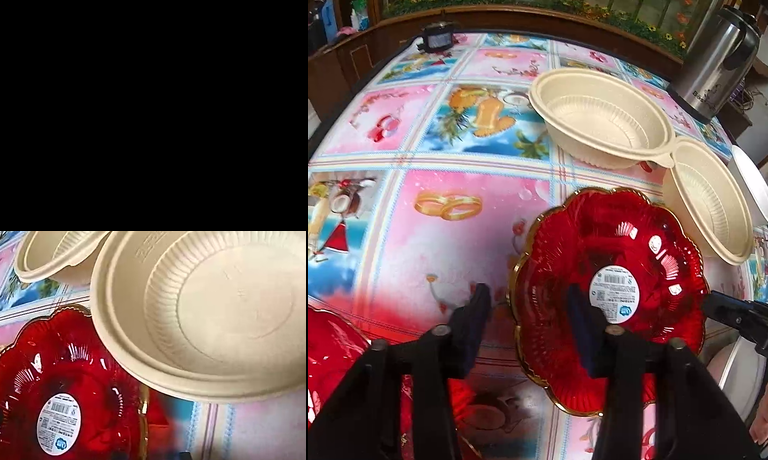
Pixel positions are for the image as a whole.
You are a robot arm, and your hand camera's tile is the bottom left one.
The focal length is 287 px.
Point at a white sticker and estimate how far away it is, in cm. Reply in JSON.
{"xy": [57, 409], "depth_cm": 19.4}
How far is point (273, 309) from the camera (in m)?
0.143
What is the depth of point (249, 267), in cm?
15.7
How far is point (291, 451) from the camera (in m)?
0.119
